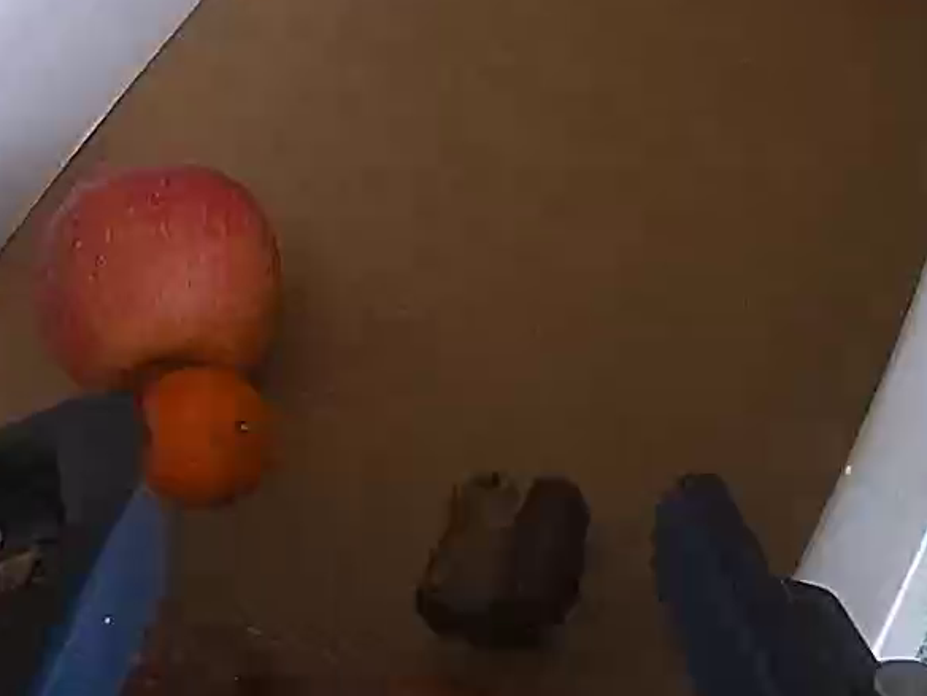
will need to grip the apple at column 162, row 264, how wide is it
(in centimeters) 6.2 centimeters
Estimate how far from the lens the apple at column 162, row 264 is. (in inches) 9.1 inches
